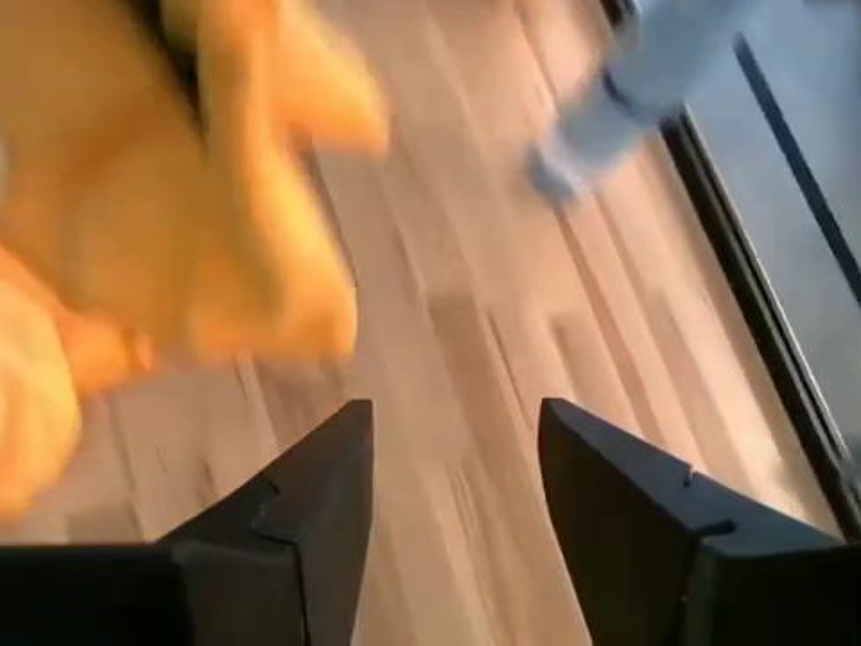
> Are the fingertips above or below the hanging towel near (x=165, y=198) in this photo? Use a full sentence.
In the photo, the fingertips are below the hanging towel near (x=165, y=198).
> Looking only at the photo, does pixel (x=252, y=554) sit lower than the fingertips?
Yes.
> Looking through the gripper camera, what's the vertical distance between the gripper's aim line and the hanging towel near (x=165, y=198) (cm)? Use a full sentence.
In the gripper's frame, the hanging towel near (x=165, y=198) sits relative to its pointing line, up or down, at 3.5 centimetres up.
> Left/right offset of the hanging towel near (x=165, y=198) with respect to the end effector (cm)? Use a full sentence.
Relative to the jaws, the side-to-side position of the hanging towel near (x=165, y=198) is 7.0 centimetres to the left.
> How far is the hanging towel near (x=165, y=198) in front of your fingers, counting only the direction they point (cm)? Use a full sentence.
In the pointing direction, the distance still to close between the jaws and the hanging towel near (x=165, y=198) is 4.7 centimetres.
